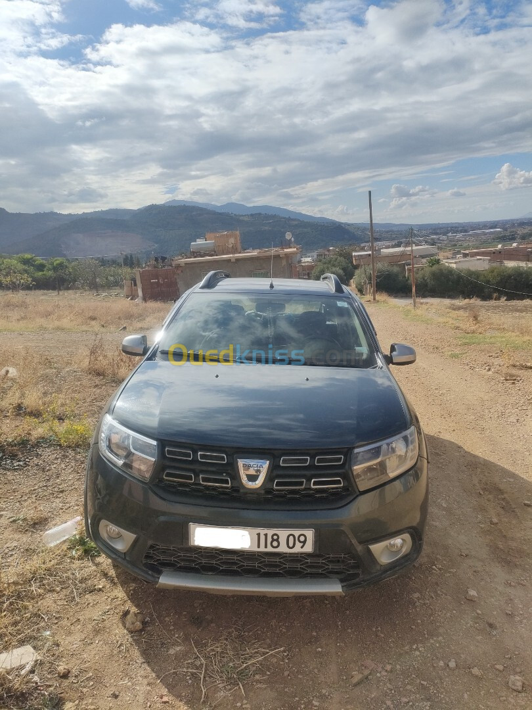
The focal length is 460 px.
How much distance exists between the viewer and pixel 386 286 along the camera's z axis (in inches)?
2111

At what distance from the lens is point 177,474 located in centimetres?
209

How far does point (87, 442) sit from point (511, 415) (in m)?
4.78

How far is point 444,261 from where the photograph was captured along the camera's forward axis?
68.9 m

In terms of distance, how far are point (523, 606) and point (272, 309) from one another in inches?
97.0

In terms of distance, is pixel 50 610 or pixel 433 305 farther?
pixel 433 305

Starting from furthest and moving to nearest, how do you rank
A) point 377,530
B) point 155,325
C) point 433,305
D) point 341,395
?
point 433,305, point 155,325, point 341,395, point 377,530

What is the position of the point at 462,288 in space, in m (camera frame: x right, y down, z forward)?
(22.64, -7.62, 53.44)

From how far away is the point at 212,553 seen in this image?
2.05 metres

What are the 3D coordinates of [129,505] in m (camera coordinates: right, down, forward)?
(-0.63, 0.69, 2.12)

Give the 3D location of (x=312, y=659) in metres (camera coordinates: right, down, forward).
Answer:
(0.21, 1.38, 2.10)

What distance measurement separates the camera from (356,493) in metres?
2.09

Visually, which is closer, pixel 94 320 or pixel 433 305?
pixel 94 320

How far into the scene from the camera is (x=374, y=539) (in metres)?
2.09

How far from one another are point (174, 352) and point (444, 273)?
184ft

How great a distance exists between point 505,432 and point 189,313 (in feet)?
12.1

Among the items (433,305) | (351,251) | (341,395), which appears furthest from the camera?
(351,251)

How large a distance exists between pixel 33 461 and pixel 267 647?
8.57 ft

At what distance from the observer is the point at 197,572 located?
2088 mm

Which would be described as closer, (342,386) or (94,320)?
(342,386)

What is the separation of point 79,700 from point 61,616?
1.66ft

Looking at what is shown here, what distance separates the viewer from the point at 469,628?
231 centimetres

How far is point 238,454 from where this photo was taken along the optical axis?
2076 mm
